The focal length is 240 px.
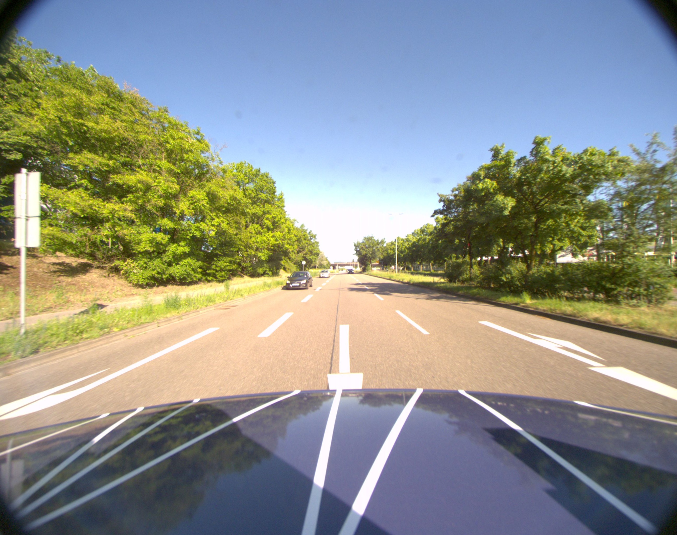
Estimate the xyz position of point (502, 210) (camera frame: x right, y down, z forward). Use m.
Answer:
(5.82, -2.14, 8.51)

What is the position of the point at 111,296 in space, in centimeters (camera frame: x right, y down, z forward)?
(-1040, 122, 1083)

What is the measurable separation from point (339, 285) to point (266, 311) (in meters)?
12.8

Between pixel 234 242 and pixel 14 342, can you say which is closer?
pixel 14 342

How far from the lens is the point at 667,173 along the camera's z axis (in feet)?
19.6

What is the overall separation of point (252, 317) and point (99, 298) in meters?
7.25

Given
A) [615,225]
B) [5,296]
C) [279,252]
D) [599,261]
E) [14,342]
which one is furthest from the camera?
[279,252]

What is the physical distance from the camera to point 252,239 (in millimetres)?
24889

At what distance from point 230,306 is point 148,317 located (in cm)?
400

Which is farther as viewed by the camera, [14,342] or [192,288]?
[192,288]

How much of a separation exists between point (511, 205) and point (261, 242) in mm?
22076

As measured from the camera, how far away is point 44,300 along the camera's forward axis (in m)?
8.68

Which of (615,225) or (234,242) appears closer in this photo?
(615,225)

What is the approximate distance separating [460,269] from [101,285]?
20.2m

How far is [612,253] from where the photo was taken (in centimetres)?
714

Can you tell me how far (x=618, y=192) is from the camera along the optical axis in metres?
6.80

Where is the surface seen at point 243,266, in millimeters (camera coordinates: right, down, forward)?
(-11891, -479, 29311)

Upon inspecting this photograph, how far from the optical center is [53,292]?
9355mm

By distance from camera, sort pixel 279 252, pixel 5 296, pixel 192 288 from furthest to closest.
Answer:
pixel 279 252, pixel 192 288, pixel 5 296

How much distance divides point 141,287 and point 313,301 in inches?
388

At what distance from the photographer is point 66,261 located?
12.3m

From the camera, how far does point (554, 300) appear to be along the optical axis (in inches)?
322

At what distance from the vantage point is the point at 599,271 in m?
7.94
